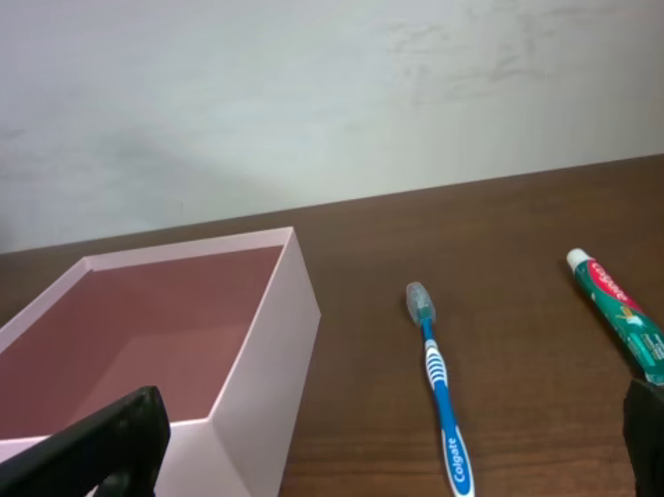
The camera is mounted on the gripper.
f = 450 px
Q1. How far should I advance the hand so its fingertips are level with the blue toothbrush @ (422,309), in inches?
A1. 9.4 in

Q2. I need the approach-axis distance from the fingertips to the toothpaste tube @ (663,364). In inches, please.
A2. 6.2 in

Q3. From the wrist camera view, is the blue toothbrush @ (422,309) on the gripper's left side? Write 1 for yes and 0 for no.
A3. 0

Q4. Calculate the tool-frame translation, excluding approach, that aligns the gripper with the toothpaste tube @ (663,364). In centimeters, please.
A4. right: 17.7 cm, then down: 11.5 cm

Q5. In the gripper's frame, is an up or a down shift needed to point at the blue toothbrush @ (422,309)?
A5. down

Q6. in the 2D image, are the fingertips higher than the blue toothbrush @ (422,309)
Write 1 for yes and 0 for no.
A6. 0

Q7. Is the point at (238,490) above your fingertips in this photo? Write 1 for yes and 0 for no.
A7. 0

